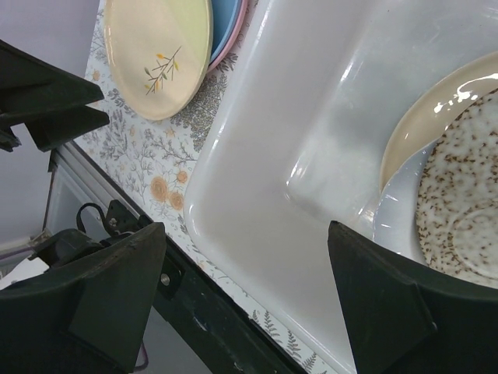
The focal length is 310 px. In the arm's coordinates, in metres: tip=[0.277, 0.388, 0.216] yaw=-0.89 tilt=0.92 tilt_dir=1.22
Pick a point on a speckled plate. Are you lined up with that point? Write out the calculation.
Speckled plate: at (457, 202)
Where the gripper would land if lowered vertically: (356, 191)
Error right in the image ≈ 0.085 m
Error up in the image ≈ 0.002 m
Image right, in the arm's axes = (cos(yaw), sin(yaw)) = (cos(-0.89), sin(-0.89)) = (0.629, -0.777)
Image up, in the arm's axes = (-sin(yaw), cos(yaw)) = (0.777, 0.629)
Move = error right · image right + error up · image up = 0.085 · (0.629, -0.777) + 0.002 · (0.777, 0.629) = (0.055, -0.065) m
Goal = tip + move = (0.277, 0.388) + (0.055, -0.065) = (0.332, 0.323) m
Length of the move = √(0.055² + (-0.065)²) = 0.085 m
Lined up (within 0.02 m)? 0.085 ≥ 0.02, so no
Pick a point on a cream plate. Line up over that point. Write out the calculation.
Cream plate: at (158, 39)
Where the gripper would land if lowered vertically: (356, 191)
Error right in the image ≈ -0.234 m
Error up in the image ≈ 0.178 m
Image right, in the arm's axes = (cos(yaw), sin(yaw)) = (cos(-0.89), sin(-0.89)) = (0.629, -0.777)
Image up, in the arm's axes = (-sin(yaw), cos(yaw)) = (0.777, 0.629)
Move = error right · image right + error up · image up = -0.234 · (0.629, -0.777) + 0.178 · (0.777, 0.629) = (-0.009, 0.294) m
Goal = tip + move = (0.277, 0.388) + (-0.009, 0.294) = (0.268, 0.682) m
Length of the move = √((-0.009)² + 0.294²) = 0.294 m
Lined up before moving (within 0.02 m)? 0.294 ≥ 0.02, so no
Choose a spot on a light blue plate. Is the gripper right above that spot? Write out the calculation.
Light blue plate: at (220, 12)
Where the gripper would land if lowered vertically: (356, 191)
Error right in the image ≈ -0.152 m
Error up in the image ≈ 0.198 m
Image right, in the arm's axes = (cos(yaw), sin(yaw)) = (cos(-0.89), sin(-0.89)) = (0.629, -0.777)
Image up, in the arm's axes = (-sin(yaw), cos(yaw)) = (0.777, 0.629)
Move = error right · image right + error up · image up = -0.152 · (0.629, -0.777) + 0.198 · (0.777, 0.629) = (0.058, 0.243) m
Goal = tip + move = (0.277, 0.388) + (0.058, 0.243) = (0.335, 0.631) m
Length of the move = √(0.058² + 0.243²) = 0.250 m
Lined up (within 0.02 m)? 0.250 ≥ 0.02, so no
